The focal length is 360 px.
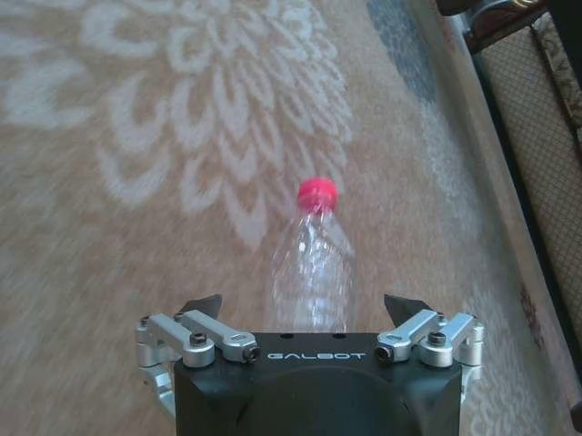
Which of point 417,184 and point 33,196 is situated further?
point 417,184

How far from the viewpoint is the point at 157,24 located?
257 millimetres

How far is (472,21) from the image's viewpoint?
5.745ft

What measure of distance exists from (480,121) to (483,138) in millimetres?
104

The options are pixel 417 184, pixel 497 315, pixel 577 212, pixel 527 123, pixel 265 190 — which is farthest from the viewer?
pixel 527 123

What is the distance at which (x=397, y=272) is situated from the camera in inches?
17.46

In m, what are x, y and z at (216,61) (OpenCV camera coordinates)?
(-0.057, -0.134, 0.296)

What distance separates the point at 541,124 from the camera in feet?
5.029

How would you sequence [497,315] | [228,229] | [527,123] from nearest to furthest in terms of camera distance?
[228,229] → [497,315] → [527,123]

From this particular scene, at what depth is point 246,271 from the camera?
0.260 m

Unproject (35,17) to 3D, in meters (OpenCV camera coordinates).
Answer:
(-0.136, -0.111, 0.192)

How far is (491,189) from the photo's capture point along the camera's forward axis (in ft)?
3.745

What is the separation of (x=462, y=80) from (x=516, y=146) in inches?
20.06

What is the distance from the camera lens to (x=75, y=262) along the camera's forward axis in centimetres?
17.4

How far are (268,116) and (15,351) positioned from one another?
0.842 ft

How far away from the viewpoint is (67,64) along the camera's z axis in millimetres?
198

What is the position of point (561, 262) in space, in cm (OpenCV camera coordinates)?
(114.7, 17.1, 146.2)

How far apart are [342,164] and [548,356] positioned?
1.091m

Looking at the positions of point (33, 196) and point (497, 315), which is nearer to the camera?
point (33, 196)

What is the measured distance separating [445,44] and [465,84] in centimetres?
18.4

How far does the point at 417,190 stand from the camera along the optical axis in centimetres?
58.8

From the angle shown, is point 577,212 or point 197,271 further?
point 577,212

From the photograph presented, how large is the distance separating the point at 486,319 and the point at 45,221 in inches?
28.84
